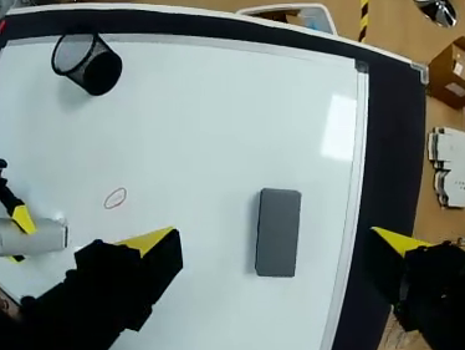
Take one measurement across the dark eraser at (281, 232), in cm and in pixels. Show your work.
Physical span ≈ 4.8 cm
Edges: (257, 231), (297, 234)
Span in pixels = sqrt((297 - 257)^2 + (234 - 231)^2) = 40 px
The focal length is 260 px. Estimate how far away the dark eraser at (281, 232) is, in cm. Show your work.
Depth = focal length * physical span / span in pixels = 260 * 4.8 / 40 = 31.2 cm
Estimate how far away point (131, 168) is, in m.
0.34
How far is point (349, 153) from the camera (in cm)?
35.8
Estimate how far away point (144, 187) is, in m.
0.34
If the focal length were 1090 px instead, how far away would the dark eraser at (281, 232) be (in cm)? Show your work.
Depth = focal length * physical span / span in pixels = 1090 * 4.8 / 40 = 130.8 cm
